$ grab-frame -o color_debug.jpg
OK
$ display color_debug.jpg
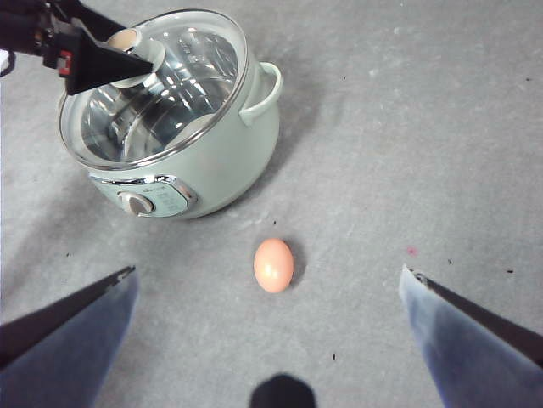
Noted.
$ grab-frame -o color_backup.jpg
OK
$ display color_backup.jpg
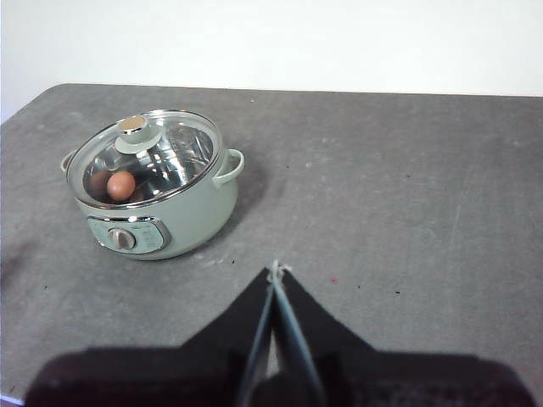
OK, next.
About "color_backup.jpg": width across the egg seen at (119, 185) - 5 cm
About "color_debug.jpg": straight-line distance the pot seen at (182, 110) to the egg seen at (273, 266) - 27 cm
